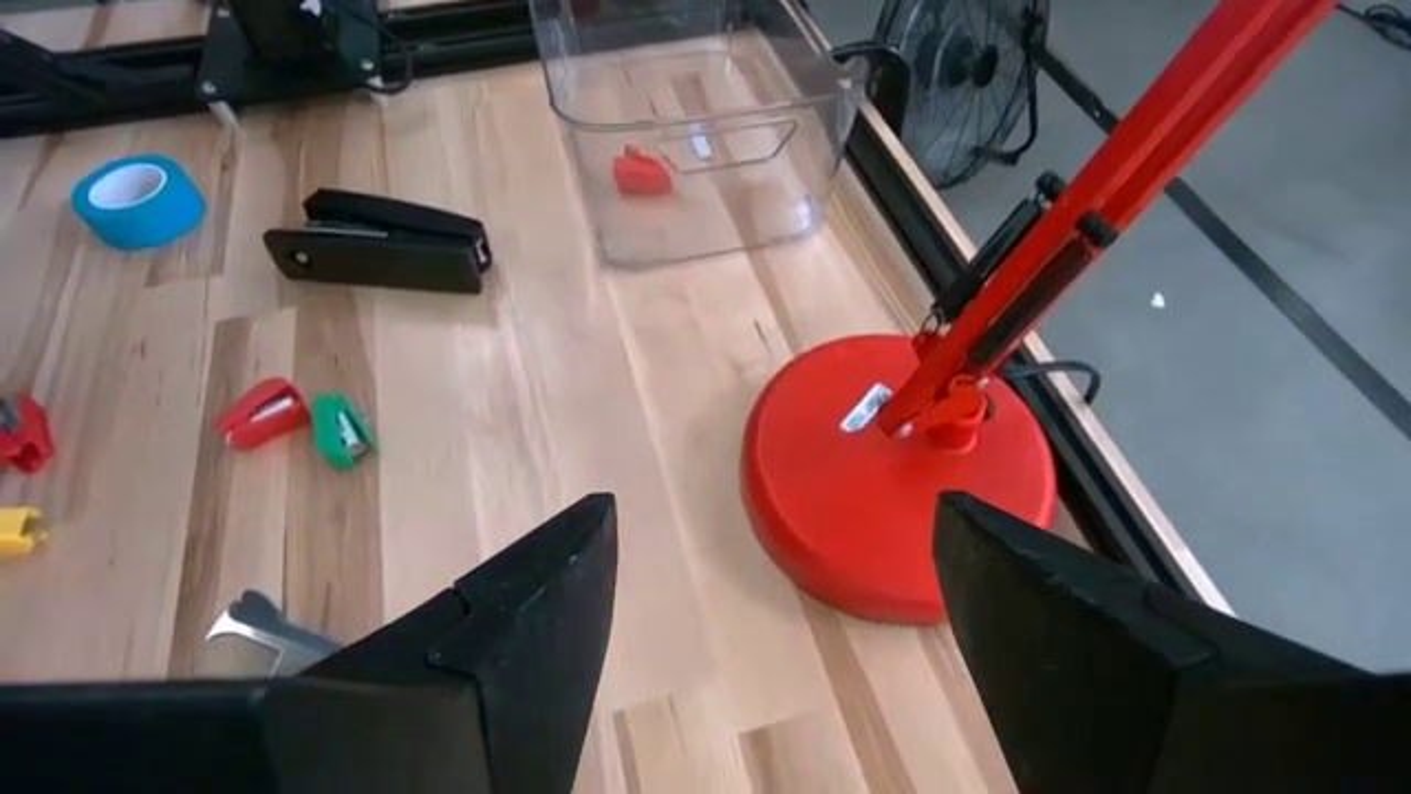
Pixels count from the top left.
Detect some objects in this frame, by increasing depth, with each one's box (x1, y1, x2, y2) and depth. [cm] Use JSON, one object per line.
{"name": "gray metal tool", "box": [205, 591, 342, 677], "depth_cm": 28.8}
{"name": "red desk lamp", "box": [743, 0, 1336, 624], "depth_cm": 33.4}
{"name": "clear plastic bin", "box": [531, 0, 866, 265], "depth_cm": 35.3}
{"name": "black stapler", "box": [265, 190, 492, 293], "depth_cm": 41.3}
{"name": "blue tape roll", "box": [71, 154, 205, 251], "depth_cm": 42.5}
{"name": "black fan", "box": [873, 0, 1049, 187], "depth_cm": 164.0}

